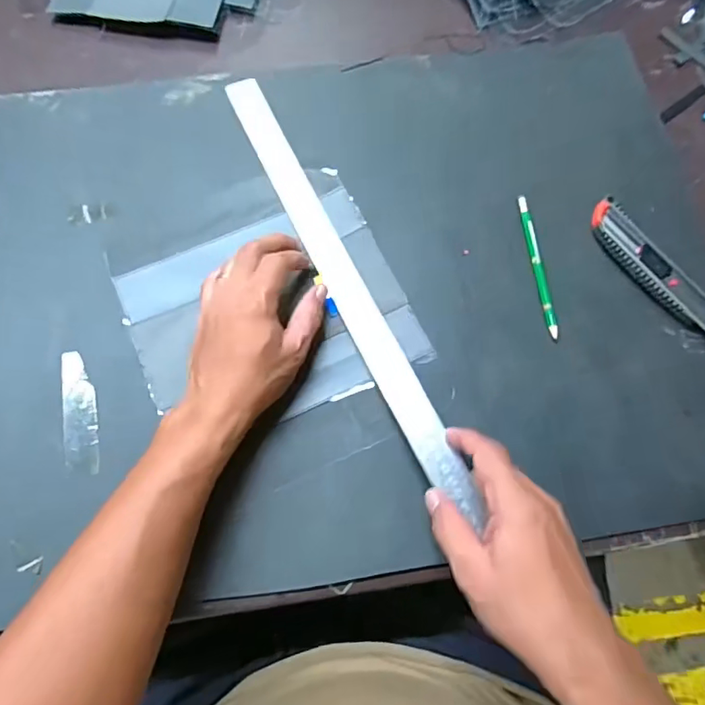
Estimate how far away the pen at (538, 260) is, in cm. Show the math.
Opposite edges: (521, 196), (556, 341)
Physical span parallel to the image plane ≈ 13.0 cm
Span in the image = sqrt((556 - 521)^2 + (341 - 196)^2) = 149 px
Focal length ≈ 530 px
Distance from the camera = focal length * physical span / span in the image = 530 * 13.0 / 149 = 46.2 cm
